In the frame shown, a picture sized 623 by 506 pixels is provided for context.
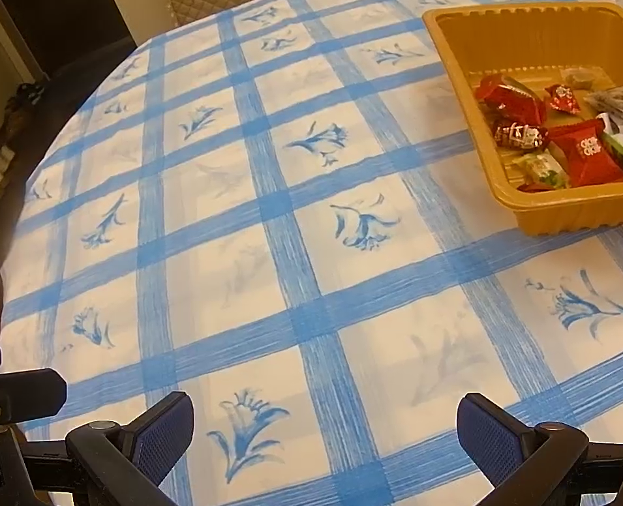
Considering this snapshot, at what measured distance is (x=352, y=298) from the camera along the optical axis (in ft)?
1.06

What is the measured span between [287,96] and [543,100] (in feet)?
0.85

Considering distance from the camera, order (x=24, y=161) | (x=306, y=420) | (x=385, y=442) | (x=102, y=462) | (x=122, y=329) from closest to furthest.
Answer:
(x=102, y=462), (x=385, y=442), (x=306, y=420), (x=122, y=329), (x=24, y=161)

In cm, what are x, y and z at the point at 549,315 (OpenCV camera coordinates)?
(14.9, 3.7, 27.8)

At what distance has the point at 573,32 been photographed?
41.1 cm

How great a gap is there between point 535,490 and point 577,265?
272 mm

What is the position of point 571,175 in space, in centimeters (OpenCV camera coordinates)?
(19.6, -6.1, 33.1)

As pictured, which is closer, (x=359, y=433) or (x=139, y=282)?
(x=359, y=433)

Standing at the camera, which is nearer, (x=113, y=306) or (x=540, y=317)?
(x=540, y=317)

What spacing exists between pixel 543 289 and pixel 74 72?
10.558 feet

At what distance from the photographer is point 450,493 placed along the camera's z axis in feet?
0.75

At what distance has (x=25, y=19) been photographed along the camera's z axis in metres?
2.57

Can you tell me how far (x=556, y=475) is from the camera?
69 mm

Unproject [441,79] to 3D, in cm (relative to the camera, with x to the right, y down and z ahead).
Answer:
(13.0, -17.6, 46.0)

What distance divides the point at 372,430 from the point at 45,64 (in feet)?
11.46

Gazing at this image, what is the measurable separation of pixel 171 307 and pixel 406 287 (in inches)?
6.83

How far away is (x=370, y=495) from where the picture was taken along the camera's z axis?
0.24 m

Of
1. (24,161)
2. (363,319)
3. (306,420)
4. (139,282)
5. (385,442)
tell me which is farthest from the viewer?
(24,161)

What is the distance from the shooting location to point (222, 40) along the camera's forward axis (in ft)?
2.13

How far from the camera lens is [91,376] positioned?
0.34 metres

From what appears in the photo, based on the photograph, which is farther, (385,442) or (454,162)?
(454,162)

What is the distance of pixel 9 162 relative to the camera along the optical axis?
7.222 feet

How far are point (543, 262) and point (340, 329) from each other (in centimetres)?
14.5
